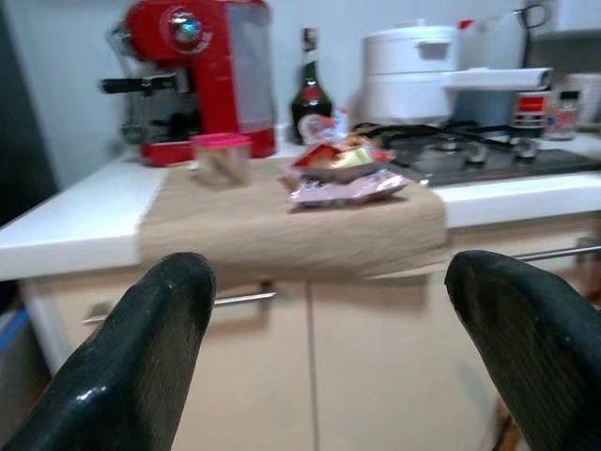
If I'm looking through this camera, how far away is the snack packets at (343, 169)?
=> 43.1 cm
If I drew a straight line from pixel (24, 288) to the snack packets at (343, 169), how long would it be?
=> 36.2 cm
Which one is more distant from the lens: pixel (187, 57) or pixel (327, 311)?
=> pixel (187, 57)
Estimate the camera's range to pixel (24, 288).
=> 40.0 cm
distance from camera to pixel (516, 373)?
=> 7.5 cm
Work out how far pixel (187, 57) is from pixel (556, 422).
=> 71.7 cm
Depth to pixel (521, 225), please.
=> 50.0 cm
